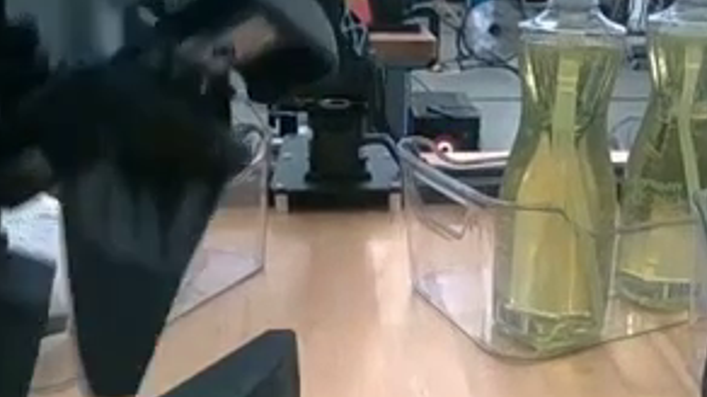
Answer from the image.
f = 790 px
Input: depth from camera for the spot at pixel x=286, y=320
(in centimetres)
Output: 55.4
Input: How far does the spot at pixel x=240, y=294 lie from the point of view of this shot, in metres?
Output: 0.595
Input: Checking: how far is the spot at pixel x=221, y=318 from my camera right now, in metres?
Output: 0.560
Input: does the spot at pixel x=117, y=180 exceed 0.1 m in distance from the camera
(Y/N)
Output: Y
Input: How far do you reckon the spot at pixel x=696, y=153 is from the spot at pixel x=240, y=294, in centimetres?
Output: 33.9
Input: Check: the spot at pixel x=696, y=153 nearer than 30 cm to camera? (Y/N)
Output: N
